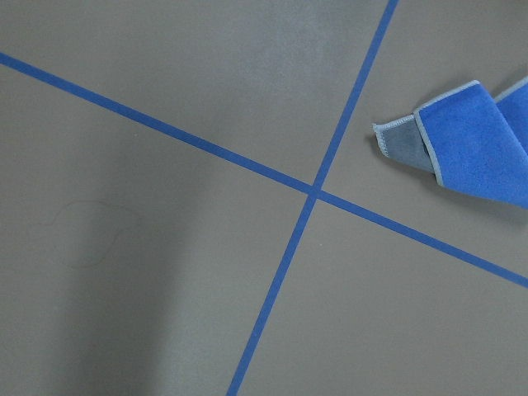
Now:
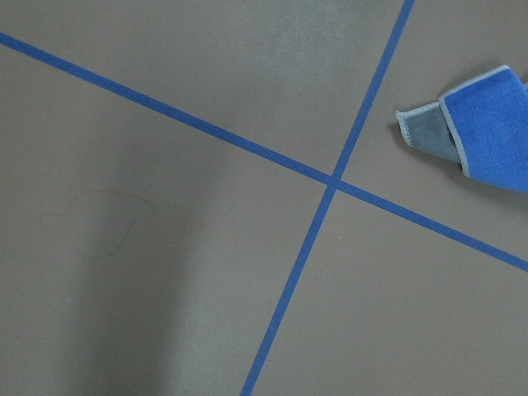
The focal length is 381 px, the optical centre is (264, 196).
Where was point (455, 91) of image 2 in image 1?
[429, 104]
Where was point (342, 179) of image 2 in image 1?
[322, 189]
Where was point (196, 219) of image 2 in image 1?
[182, 228]
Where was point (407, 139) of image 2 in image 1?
[384, 151]
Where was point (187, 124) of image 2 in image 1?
[173, 136]
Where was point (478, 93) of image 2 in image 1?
[450, 107]
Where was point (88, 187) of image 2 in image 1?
[76, 198]
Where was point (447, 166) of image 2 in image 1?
[422, 176]
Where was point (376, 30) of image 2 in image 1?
[354, 46]
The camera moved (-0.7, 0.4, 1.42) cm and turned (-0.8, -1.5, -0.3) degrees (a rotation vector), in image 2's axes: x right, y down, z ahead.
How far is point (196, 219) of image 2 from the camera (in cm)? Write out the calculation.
Match in image 1: (182, 228)
Lens distortion: small
Corrected for the turn = (182, 228) rotated by (0.8, 1.5, 0.3) degrees = (192, 222)
Shift in x = 192 - 196 = -4 px, too small to triangulate
Depth by eye ≈ 37.6 cm
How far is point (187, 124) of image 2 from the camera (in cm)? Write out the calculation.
Match in image 1: (173, 136)
Lens distortion: small
Corrected for the turn = (173, 136) rotated by (0.8, 1.5, 0.3) degrees = (184, 130)
Shift in y = 130 - 124 = 6 px, too small to triangulate
Depth by eye ≈ 37.5 cm
